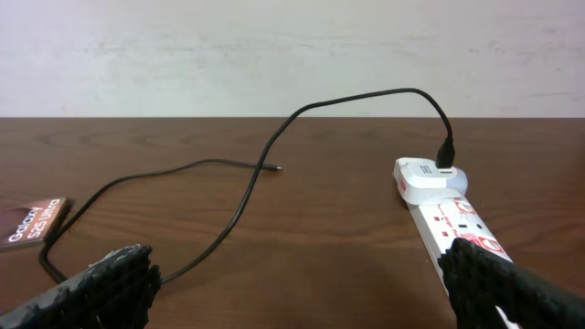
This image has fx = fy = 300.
Between pixel (490,206) and pixel (512,68), which is nearer the lens?
Answer: Pixel (490,206) is in front.
Seen from the camera, which is farther off, pixel (166,32) or pixel (365,231)?
Answer: Pixel (166,32).
Is pixel (497,238) out past 55cm from the camera? (yes/no)
Answer: No
I'd like the distance from the camera to pixel (569,33).
Answer: Looks like 50.7cm.
At what distance from the camera does pixel (156,116) appear?
Answer: About 63.1cm from the camera.
How far off is pixel (497,238) from pixel (490,206)?
Answer: About 5.4cm, straight-line.
